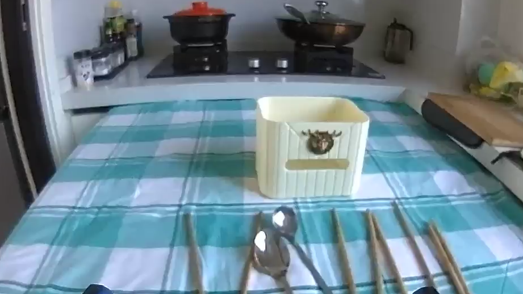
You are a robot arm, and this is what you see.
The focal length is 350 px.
| width of the cream ribbed plastic utensil box (m) | 0.163 |
| Euclidean the gas stove at (188, 60)–the cream ribbed plastic utensil box at (312, 142) (m) | 0.771 |
| closer one (the gas stove, the cream ribbed plastic utensil box) | cream ribbed plastic utensil box |
